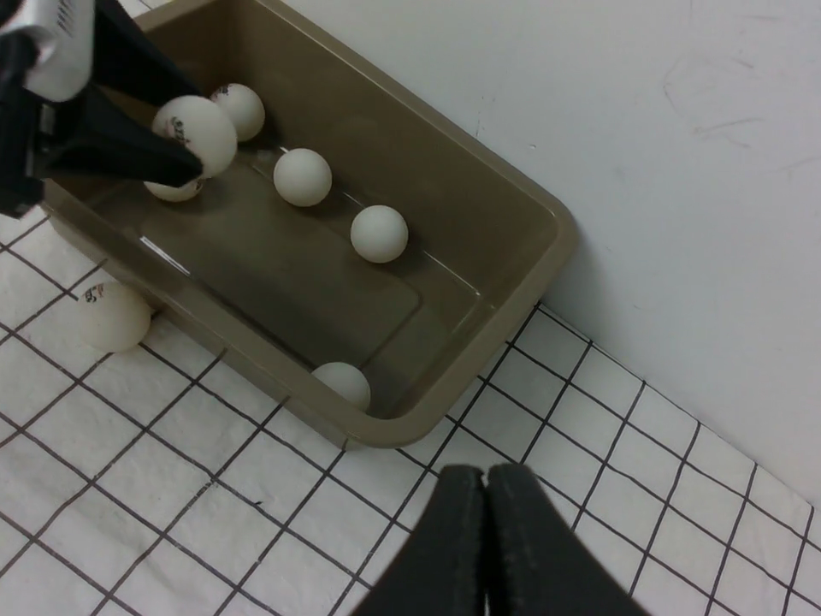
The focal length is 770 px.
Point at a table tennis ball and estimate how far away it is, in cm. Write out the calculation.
Pixel: (301, 174)
Edges: (274, 177), (332, 177)
Span in the image = 332 - 274 = 58 px
True span ≈ 4.0 cm
Depth = focal length * true span / span in the image = 770 * 4.0 / 58 = 53.1 cm
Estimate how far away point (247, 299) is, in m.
0.50
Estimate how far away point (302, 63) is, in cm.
53.3
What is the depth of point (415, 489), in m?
0.47
